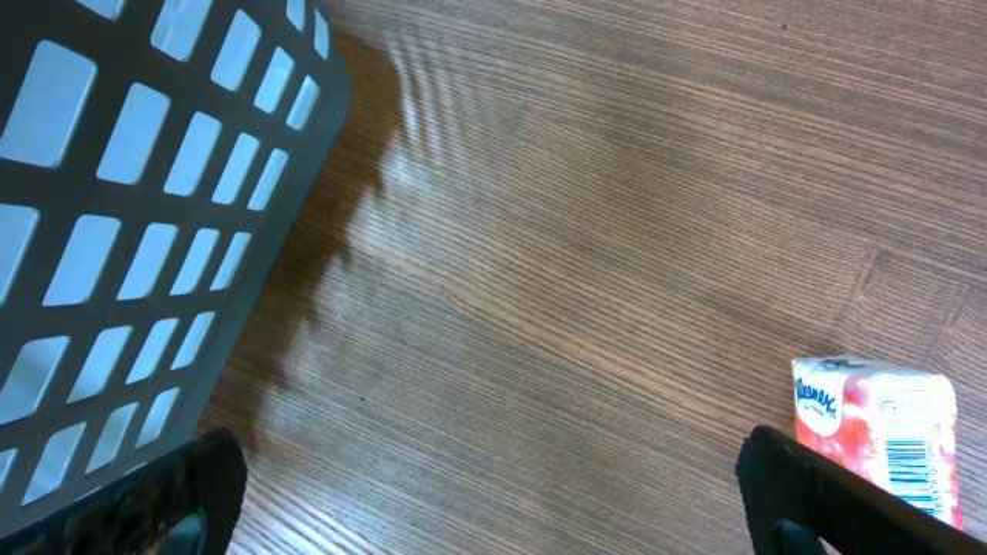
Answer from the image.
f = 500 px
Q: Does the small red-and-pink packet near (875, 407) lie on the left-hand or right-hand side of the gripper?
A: Right.
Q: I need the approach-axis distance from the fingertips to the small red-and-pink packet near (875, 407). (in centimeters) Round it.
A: 6 cm.
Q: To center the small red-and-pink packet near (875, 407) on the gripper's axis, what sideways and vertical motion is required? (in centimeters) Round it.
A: Right by 13 cm; down by 4 cm.
